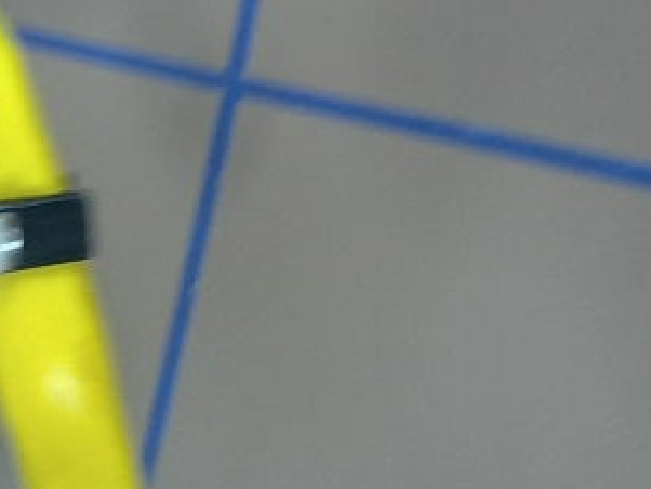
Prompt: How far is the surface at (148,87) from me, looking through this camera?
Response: Approximately 51.2 cm.

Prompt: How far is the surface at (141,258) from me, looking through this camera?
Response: Approximately 52.2 cm.

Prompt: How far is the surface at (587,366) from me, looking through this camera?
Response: Approximately 45.5 cm.

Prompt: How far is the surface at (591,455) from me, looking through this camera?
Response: Approximately 45.8 cm.

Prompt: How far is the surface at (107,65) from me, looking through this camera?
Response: Approximately 51.9 cm.

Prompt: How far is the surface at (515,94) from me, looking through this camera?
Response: Approximately 45.2 cm.

